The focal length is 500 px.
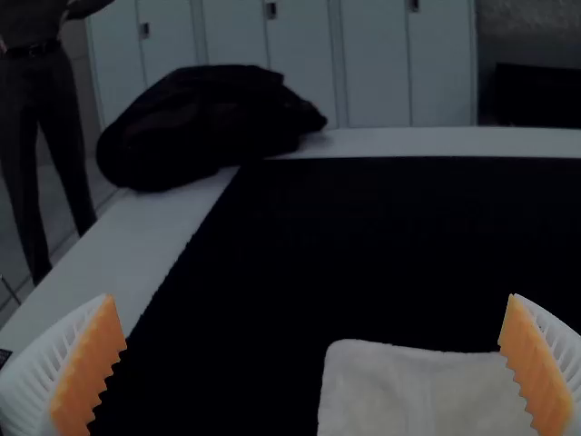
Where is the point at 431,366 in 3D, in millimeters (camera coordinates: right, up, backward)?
(94, -114, -387)

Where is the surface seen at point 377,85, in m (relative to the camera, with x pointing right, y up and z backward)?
(0.428, 1.000, -3.413)

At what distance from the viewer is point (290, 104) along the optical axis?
0.953m

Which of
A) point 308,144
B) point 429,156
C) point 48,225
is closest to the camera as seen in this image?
point 429,156

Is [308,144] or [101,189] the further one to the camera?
[101,189]

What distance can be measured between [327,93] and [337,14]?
590 mm

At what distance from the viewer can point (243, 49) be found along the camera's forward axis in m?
3.392

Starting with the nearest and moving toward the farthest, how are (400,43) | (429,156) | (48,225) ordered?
(429,156) → (48,225) → (400,43)

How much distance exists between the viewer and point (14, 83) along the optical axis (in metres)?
1.416

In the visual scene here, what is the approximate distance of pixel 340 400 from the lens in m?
0.357

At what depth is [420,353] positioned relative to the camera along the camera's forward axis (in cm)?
40.3

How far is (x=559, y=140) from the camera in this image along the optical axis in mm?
973

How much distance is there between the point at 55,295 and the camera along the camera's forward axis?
0.553 meters

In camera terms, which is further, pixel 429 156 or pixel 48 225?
pixel 48 225

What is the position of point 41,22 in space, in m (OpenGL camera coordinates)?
(-0.987, 0.733, -1.373)

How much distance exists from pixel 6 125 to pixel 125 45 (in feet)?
7.385

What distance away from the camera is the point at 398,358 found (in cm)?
39.8

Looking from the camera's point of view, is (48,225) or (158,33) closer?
(48,225)

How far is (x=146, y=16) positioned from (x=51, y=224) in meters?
1.759

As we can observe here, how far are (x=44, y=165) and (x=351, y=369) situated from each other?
4.407 m

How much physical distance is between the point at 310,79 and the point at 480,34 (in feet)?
4.900

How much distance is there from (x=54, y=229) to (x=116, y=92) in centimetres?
150.5

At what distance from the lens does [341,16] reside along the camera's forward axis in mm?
3202
